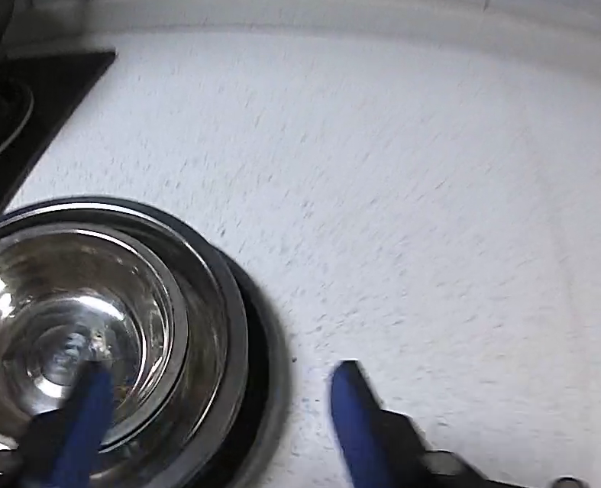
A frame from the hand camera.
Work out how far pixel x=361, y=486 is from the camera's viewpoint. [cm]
9.3 centimeters.

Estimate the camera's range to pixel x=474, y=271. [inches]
11.8 inches.

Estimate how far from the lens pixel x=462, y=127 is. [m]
0.397 meters.

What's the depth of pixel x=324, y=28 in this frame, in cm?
51.3 centimeters.

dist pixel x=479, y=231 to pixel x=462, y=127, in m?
0.121 meters.

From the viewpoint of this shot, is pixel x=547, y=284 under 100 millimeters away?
No.

